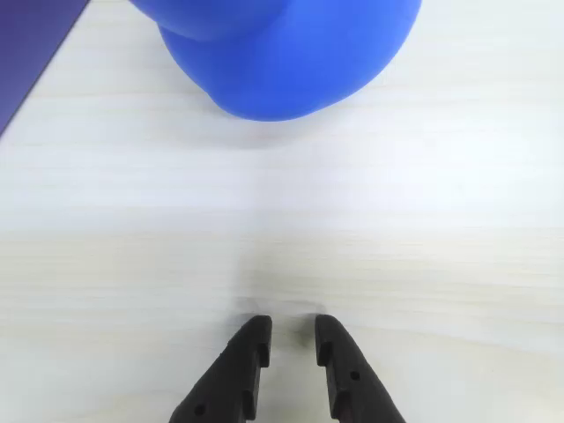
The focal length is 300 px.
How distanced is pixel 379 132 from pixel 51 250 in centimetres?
13.4

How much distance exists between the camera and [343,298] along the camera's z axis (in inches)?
4.43

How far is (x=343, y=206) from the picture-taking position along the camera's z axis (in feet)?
0.364

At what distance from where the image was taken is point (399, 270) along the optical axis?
0.359ft

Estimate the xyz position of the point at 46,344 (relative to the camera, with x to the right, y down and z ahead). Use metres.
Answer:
(-0.085, 0.046, 0.124)

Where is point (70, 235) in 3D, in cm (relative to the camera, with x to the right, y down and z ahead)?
(-7.4, 0.2, 12.2)

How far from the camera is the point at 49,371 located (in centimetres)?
12.4

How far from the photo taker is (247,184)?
0.114 m

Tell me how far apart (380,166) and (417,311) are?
2.10 inches

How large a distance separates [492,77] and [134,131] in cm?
13.1

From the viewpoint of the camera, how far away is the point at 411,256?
109 millimetres

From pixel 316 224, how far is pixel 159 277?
63 mm

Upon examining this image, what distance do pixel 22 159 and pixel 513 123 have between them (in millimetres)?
185

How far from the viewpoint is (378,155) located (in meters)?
0.109

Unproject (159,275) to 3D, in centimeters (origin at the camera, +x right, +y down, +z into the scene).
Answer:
(-3.8, 1.7, 11.9)

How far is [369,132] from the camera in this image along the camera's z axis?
0.359ft

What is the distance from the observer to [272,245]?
115mm

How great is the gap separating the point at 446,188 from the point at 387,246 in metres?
0.028
